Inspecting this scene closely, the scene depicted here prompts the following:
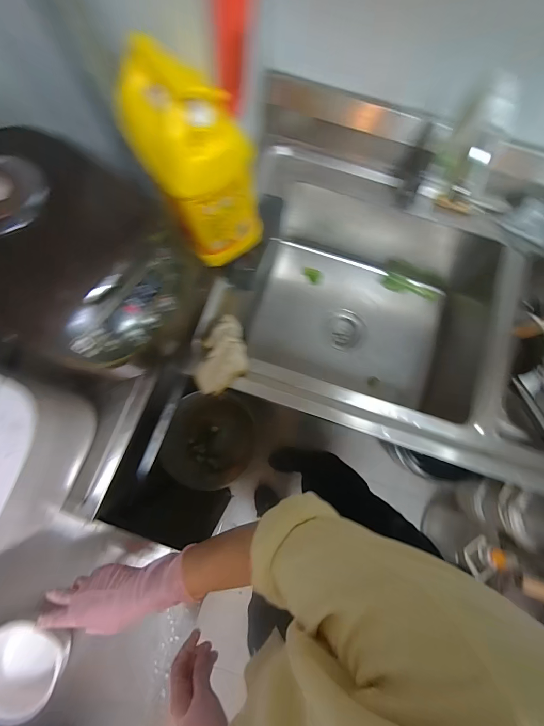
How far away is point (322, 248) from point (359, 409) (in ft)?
1.72

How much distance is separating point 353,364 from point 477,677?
0.79m

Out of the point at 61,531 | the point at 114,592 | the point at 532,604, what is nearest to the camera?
the point at 114,592

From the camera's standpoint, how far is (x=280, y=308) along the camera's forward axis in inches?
35.84

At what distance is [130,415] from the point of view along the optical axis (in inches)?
23.57

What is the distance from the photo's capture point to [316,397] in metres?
0.67

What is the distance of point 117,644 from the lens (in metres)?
0.61

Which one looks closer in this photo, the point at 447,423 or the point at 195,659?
the point at 195,659

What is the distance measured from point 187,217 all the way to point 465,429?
2.012ft

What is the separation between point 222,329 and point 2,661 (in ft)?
2.07

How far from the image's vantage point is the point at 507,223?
707 millimetres

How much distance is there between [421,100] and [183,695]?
4.391 feet

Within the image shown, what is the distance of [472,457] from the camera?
61.4cm

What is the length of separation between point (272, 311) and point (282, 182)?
0.31 m

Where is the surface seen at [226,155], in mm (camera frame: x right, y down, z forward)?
(-61, -276, 444)

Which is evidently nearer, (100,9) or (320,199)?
(100,9)

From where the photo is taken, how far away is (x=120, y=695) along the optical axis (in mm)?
593

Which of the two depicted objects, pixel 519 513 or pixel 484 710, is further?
pixel 519 513

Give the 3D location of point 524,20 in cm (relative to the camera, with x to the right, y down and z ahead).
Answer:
(56.7, -77.1, 74.9)

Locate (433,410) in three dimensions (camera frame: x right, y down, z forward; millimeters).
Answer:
(408, 119, 840)

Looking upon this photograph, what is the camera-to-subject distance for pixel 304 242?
970 millimetres

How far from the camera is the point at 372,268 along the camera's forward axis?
95.8 centimetres

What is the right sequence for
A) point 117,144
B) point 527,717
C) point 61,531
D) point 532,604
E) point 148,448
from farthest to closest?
point 532,604 > point 148,448 > point 61,531 > point 117,144 > point 527,717
